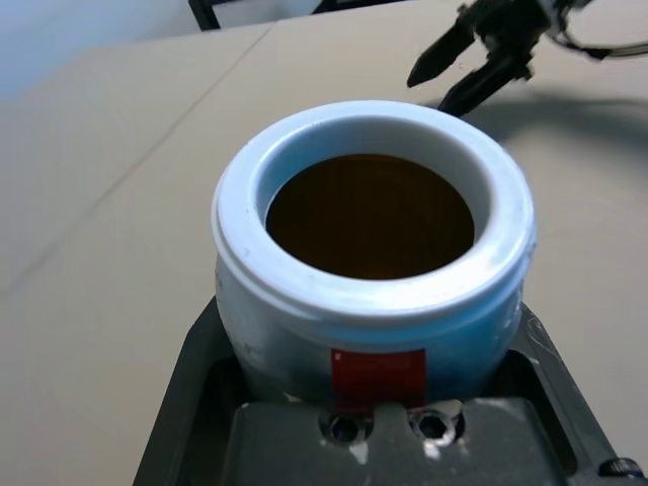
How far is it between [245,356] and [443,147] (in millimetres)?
57

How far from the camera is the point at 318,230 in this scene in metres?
0.095

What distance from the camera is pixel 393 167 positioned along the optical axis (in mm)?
87

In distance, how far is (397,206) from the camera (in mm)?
91

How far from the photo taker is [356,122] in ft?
0.274

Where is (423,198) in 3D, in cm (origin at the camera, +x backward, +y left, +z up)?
(-8.8, -2.2, 1.0)

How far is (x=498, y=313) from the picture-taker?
0.217ft

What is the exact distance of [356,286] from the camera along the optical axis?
60 mm

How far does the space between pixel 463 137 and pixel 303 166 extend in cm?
3.3

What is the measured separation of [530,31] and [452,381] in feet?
1.271

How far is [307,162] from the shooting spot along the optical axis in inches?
3.35

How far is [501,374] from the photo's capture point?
0.269 feet

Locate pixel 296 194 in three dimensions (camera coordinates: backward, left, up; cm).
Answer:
(-8.8, 0.6, 1.1)

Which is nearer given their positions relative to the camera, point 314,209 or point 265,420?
point 265,420

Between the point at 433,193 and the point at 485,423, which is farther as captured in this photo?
the point at 433,193

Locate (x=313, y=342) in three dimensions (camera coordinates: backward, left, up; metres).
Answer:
(-0.063, 0.002, -0.015)

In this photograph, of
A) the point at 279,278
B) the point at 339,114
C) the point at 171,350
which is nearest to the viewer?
the point at 279,278

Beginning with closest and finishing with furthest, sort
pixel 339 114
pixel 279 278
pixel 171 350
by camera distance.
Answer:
1. pixel 279 278
2. pixel 339 114
3. pixel 171 350

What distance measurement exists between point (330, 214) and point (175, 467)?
58 millimetres

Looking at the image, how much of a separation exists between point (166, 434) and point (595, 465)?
0.228 feet

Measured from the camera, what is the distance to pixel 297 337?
0.064m
